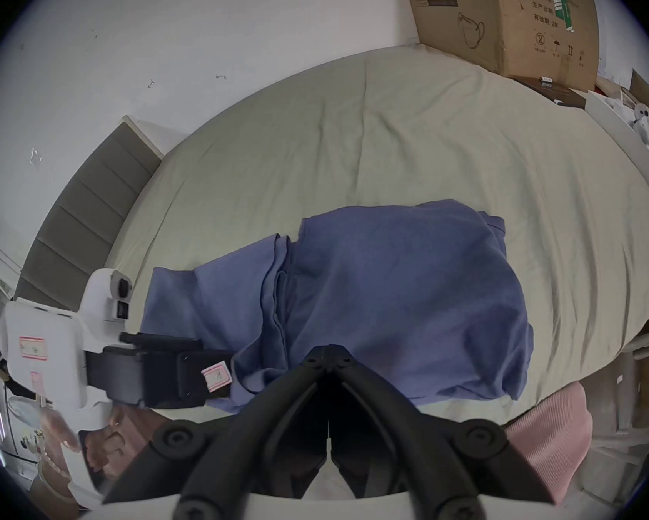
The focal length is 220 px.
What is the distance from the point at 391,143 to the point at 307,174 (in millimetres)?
127

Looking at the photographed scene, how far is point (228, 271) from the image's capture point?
9.77 inches

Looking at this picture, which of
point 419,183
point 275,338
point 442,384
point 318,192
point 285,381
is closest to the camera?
point 285,381

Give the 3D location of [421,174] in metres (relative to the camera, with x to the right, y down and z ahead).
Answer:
(0.111, -0.098, 0.224)

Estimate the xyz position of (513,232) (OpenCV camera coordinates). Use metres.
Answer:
(0.177, -0.026, 0.155)

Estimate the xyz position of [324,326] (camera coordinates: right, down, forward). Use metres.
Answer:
(0.000, 0.051, 0.165)

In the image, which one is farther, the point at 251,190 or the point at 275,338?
the point at 251,190

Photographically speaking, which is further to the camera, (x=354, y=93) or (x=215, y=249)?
(x=354, y=93)

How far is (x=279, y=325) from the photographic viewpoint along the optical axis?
19.5cm

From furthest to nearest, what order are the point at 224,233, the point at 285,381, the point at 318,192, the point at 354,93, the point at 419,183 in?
the point at 354,93 > the point at 224,233 > the point at 318,192 > the point at 419,183 > the point at 285,381

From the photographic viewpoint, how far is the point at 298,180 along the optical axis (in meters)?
0.29

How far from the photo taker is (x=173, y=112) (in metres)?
0.80

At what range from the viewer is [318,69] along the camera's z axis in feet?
2.14

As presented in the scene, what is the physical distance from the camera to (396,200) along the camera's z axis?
0.717 feet

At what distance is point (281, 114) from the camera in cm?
47.1

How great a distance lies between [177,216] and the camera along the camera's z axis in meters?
0.41

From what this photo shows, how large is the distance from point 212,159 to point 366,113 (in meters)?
0.40

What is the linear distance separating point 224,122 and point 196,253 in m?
0.66

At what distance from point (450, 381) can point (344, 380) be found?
0.09 m

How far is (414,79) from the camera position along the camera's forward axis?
36.1 centimetres

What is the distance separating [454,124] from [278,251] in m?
0.31

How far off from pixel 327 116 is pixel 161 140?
1.16 meters

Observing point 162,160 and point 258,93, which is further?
point 162,160
